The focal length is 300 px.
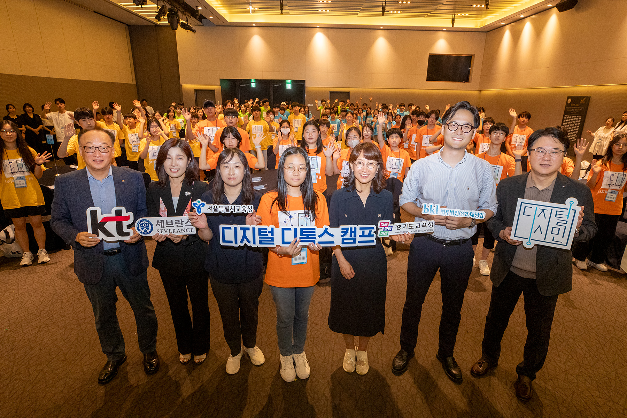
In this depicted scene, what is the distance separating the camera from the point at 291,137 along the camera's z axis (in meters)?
5.51

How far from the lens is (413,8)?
12211 mm

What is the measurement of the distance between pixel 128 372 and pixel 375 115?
465 inches

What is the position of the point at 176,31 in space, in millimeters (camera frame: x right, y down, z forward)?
(-6581, -8525, 14406)

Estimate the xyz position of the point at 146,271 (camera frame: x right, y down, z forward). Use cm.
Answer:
(-130, 48, 232)

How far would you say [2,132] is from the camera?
3.47 m

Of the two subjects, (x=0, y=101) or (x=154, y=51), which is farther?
(x=154, y=51)

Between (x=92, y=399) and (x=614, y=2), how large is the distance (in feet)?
44.5

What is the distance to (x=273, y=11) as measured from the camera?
1313 centimetres

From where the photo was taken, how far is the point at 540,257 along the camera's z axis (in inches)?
79.0

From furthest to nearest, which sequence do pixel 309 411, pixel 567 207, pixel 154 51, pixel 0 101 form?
pixel 154 51, pixel 0 101, pixel 309 411, pixel 567 207

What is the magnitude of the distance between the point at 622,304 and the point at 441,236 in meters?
3.00

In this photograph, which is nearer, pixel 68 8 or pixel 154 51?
pixel 68 8

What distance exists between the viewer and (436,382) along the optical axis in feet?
7.79

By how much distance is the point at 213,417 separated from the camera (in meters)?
2.09

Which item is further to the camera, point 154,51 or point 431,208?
point 154,51

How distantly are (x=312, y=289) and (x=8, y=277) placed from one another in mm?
4270

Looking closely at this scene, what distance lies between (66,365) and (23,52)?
37.8 feet

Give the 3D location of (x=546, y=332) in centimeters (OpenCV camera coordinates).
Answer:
(165, 87, 212)

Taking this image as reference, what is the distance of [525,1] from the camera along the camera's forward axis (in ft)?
36.8

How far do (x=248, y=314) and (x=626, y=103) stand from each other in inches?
456

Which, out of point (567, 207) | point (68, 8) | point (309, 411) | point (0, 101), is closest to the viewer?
point (567, 207)

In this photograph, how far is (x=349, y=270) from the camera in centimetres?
208
